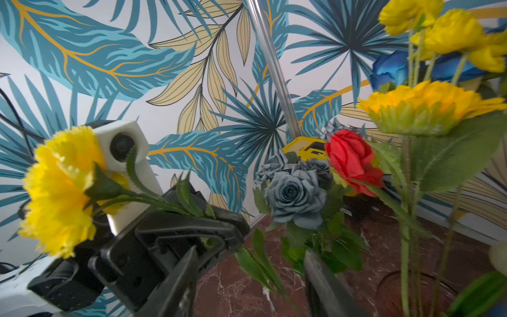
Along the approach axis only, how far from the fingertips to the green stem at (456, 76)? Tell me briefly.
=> About 130 millimetres, forward only.
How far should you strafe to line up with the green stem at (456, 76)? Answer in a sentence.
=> It comes to 205 millimetres to the right.
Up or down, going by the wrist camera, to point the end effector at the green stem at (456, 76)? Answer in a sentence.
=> The gripper should go up.
